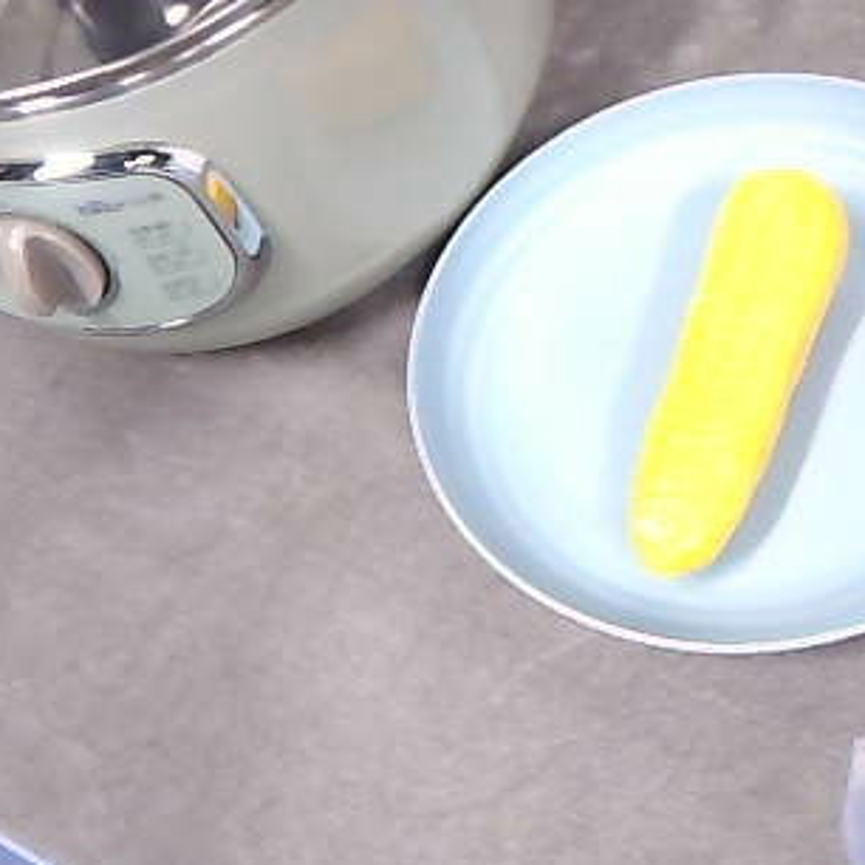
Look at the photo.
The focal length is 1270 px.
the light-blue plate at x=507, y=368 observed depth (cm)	42.0
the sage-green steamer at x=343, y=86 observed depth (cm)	36.1
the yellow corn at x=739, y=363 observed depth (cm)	36.3
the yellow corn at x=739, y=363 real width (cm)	3.6
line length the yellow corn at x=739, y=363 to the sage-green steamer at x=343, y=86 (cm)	13.7
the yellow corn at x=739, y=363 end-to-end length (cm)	13.0
